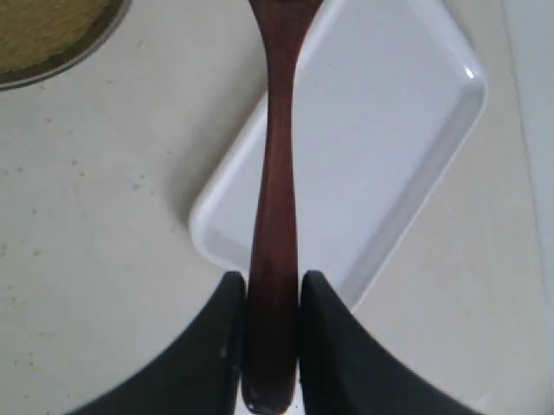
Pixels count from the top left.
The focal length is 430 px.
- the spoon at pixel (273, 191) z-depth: 107mm
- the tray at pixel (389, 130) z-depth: 362mm
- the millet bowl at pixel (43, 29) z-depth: 183mm
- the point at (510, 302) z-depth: 562mm
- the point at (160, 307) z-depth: 301mm
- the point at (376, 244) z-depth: 393mm
